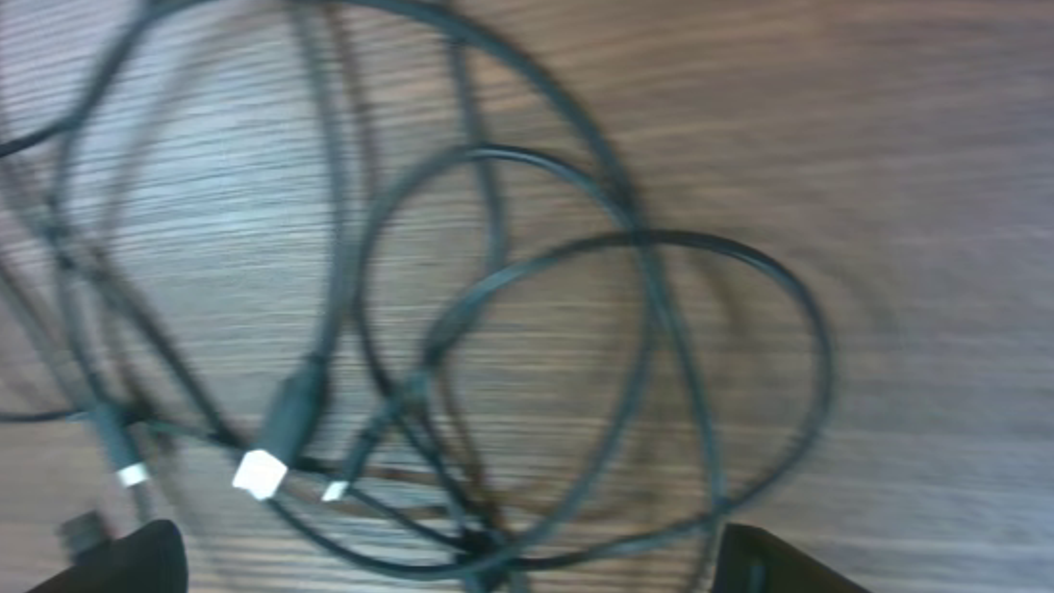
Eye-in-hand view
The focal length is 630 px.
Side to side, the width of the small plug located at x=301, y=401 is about 1.6 centimetres.
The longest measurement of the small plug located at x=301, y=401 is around 4.8 centimetres.
